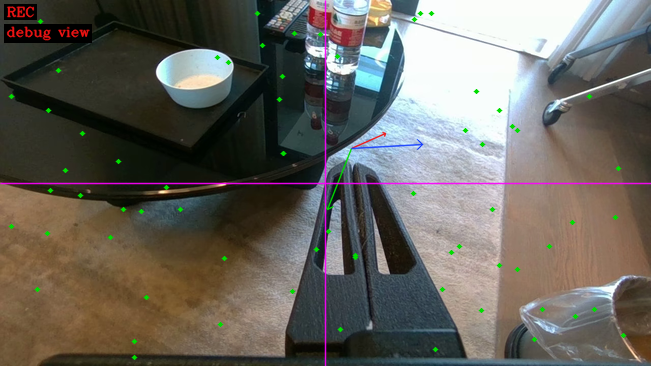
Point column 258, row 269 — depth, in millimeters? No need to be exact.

Approximately 822 mm

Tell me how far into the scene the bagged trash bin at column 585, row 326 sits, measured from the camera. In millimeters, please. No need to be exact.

Approximately 531 mm

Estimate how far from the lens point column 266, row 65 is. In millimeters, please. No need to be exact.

Approximately 608 mm

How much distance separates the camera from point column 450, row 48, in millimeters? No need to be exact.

Approximately 1702 mm

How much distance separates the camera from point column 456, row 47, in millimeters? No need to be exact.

Approximately 1708 mm

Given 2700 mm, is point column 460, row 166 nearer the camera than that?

Yes

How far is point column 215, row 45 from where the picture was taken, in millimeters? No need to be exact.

Approximately 671 mm

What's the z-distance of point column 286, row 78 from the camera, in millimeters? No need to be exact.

Approximately 617 mm

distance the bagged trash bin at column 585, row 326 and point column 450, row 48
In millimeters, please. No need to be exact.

Approximately 1529 mm

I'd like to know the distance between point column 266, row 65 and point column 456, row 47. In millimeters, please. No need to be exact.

Approximately 1452 mm

